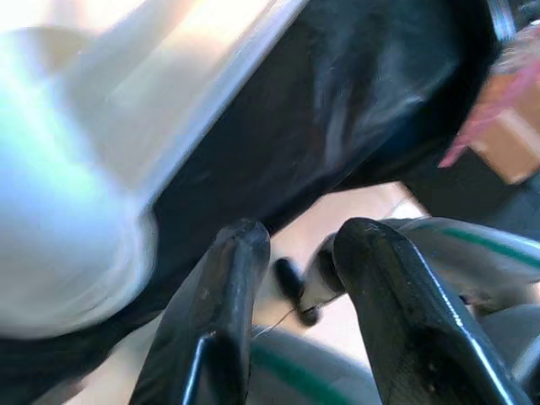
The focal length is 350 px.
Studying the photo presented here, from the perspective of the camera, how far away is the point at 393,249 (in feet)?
0.237

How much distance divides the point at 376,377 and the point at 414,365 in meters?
0.025

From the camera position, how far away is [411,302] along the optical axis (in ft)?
0.206

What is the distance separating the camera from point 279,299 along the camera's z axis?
0.823 m

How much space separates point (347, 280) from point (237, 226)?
0.120 feet

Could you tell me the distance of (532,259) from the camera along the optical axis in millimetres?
322

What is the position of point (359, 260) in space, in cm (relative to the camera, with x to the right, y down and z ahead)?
(2.2, 1.4, 8.5)

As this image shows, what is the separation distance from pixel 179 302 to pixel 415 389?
0.047 m

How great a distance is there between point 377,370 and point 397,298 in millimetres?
25

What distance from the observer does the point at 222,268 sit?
0.231 ft

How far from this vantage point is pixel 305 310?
792mm

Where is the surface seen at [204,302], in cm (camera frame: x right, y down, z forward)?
(-1.2, 1.8, 6.3)

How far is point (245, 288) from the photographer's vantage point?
71 millimetres

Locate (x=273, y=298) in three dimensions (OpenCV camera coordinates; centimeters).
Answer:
(0.5, 23.0, 82.2)

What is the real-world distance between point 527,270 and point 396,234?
0.333m

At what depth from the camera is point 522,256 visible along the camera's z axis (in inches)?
12.86

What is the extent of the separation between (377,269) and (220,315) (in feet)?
0.116

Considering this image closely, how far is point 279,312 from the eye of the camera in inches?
32.06
